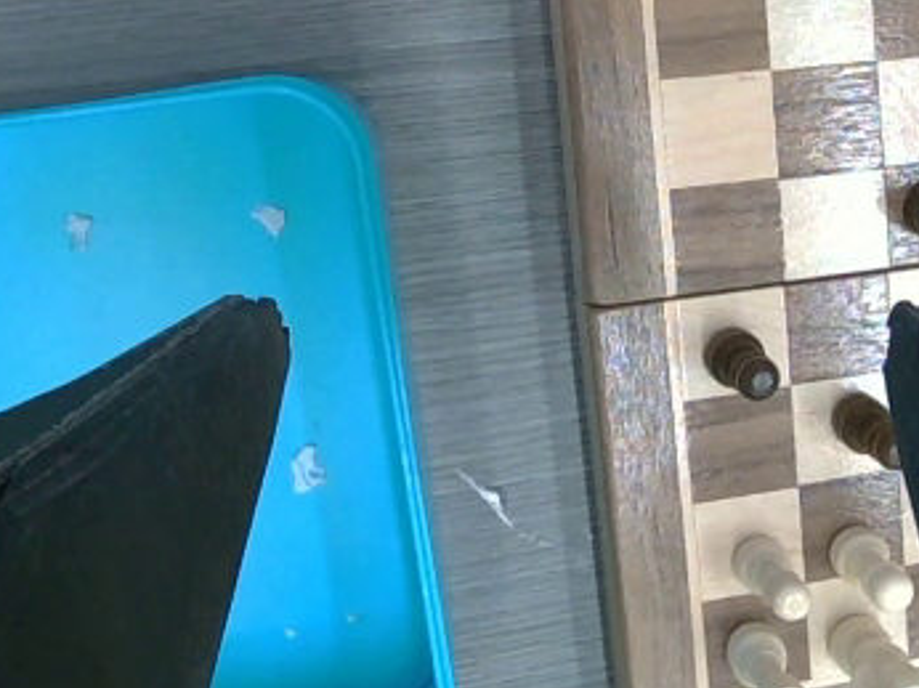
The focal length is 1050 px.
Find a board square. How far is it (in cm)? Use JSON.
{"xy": [713, 17], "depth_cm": 27.6}
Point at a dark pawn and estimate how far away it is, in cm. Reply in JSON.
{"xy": [737, 359], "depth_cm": 27.6}
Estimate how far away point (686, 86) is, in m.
0.28
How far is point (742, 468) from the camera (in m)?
0.29
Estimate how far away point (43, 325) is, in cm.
27.5
